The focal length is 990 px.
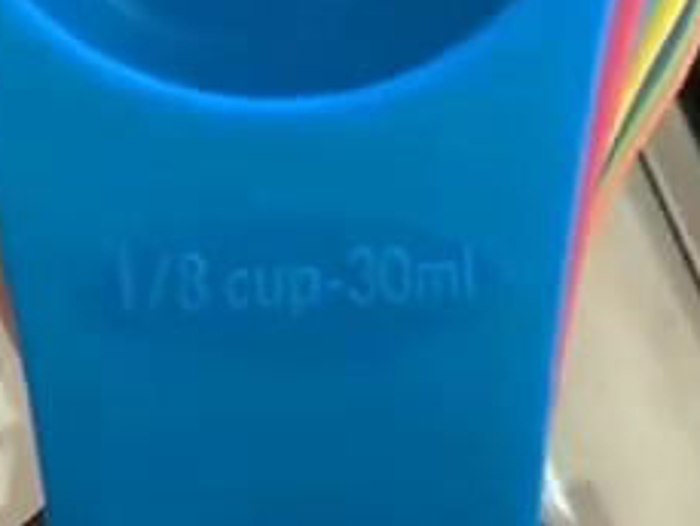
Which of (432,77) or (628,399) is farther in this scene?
(628,399)

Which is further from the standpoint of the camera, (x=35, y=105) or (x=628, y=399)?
(x=628, y=399)

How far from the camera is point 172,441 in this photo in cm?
6.5

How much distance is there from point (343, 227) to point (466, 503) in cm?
2.1

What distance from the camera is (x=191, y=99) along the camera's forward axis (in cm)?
6.2

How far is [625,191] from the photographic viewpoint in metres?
0.303

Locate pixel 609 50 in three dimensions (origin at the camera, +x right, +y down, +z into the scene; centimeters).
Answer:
(1.6, -1.3, 6.8)

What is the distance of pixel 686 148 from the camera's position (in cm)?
30.9

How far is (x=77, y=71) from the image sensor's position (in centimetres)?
6.0

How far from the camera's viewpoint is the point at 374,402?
0.066 m

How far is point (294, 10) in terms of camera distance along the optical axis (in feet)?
0.228

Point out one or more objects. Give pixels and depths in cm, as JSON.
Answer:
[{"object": "blue handle", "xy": [288, 500], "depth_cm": 6.7}]

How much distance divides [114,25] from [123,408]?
0.084 feet

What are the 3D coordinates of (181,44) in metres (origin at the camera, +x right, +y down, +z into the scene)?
(-0.012, -0.015, 0.068)

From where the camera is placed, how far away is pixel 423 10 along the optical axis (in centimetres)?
6.8
